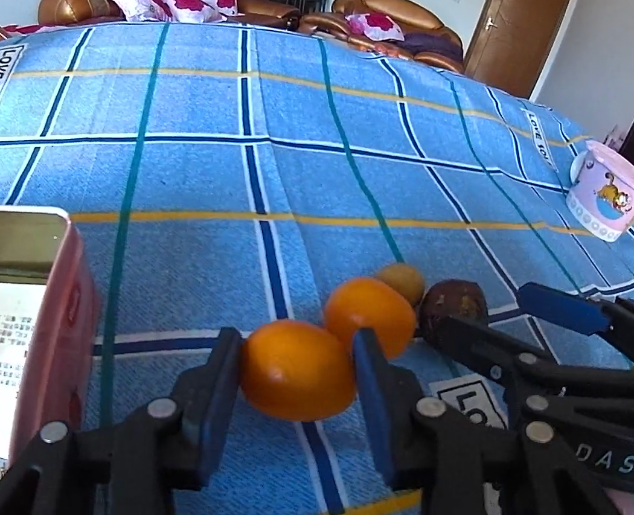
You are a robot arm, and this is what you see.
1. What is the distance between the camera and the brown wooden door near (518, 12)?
2.88 m
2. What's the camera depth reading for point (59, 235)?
0.11 m
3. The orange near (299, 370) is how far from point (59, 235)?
0.10 m
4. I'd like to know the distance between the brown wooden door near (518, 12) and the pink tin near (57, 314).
4.46 m
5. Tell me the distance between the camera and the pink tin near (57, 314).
0.09 m
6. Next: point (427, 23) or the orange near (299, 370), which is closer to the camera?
The orange near (299, 370)
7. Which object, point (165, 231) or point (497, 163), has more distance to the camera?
Point (497, 163)
